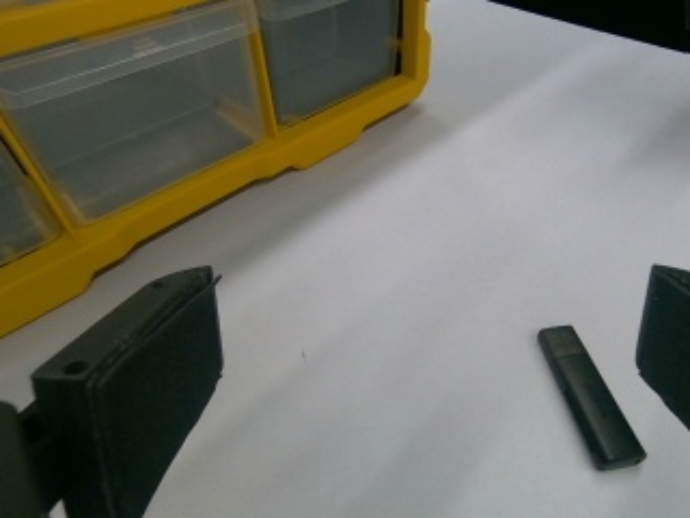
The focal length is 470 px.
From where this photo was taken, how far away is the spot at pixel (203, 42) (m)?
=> ~0.218 m
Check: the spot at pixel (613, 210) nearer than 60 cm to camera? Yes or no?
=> Yes
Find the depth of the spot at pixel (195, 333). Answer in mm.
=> ~85 mm
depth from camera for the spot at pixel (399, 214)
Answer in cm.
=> ~27.1 cm
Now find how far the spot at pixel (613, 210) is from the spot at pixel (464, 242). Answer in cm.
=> ~9.6 cm
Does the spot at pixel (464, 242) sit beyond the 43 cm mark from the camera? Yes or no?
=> No
